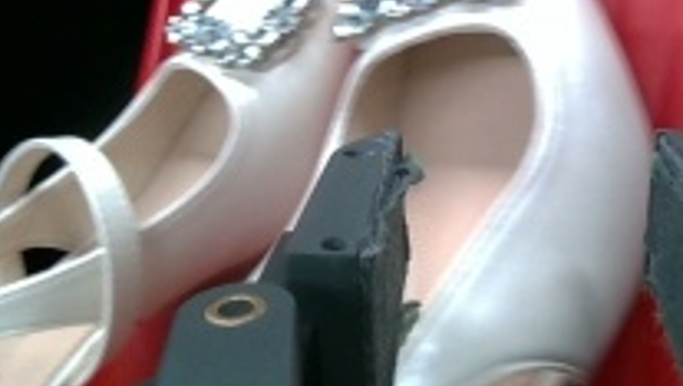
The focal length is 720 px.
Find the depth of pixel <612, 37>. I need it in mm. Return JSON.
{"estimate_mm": 155}
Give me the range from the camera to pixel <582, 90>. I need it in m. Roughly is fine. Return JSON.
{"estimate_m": 0.14}
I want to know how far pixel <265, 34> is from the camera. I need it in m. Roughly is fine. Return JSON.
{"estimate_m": 0.22}
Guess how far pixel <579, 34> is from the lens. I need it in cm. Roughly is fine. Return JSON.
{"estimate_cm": 15}
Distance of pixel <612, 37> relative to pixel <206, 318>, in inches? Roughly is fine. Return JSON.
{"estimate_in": 5}
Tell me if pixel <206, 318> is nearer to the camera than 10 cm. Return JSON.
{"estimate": true}
